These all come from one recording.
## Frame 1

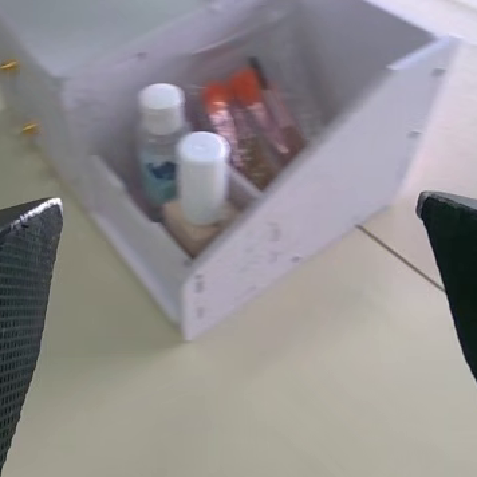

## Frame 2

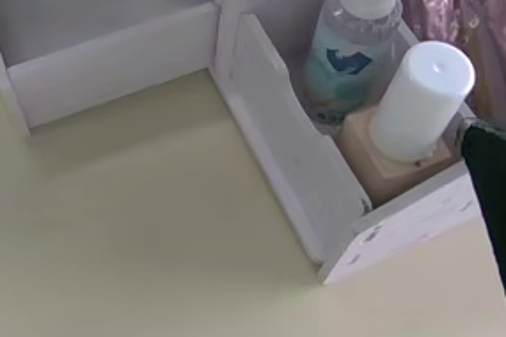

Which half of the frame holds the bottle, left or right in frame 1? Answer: Left.
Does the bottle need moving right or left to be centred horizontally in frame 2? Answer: Left.
